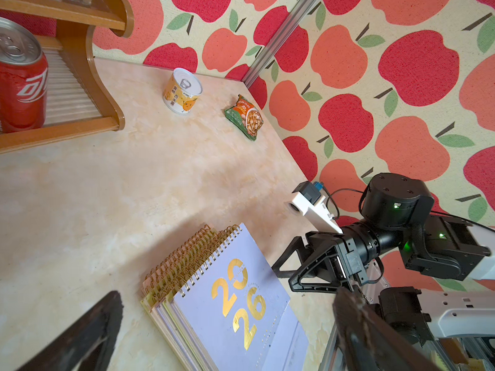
Input: Is the green snack packet narrow enough to grasp if the fingers open to 4.8cm? Write 1 for yes and 0 for no.
Output: 0
Input: The green snack packet is fixed in place. Closer to the camera or farther from it: which way does the red can near 3,59 have to go to reach it?
Output: Farther
Input: Horizontal direction for moving the yellow can near 183,90 to the red can near 3,59? (left/right)
Output: Left
